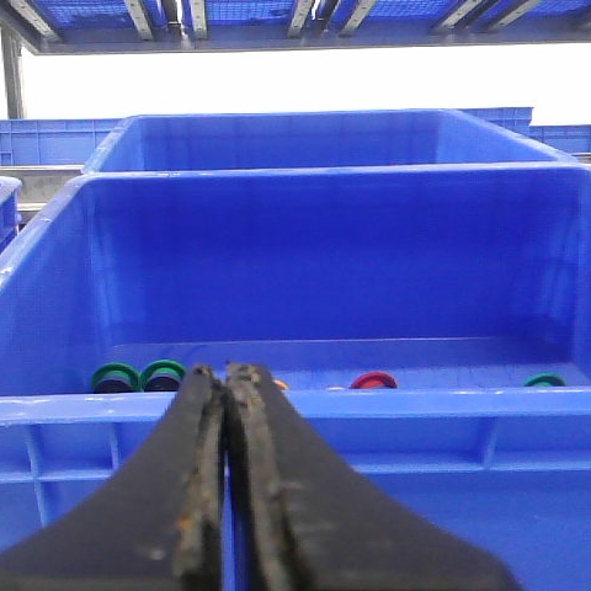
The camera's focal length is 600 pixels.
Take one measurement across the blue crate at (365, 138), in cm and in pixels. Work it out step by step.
Real size ≈ 43.4 cm
Edge pixels: (100, 144), (517, 135)
Size in the image = √((517 − 100)² + (144 − 135)²) = 417 px
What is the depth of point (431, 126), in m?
0.803
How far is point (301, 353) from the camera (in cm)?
53.5
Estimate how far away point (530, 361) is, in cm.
51.7
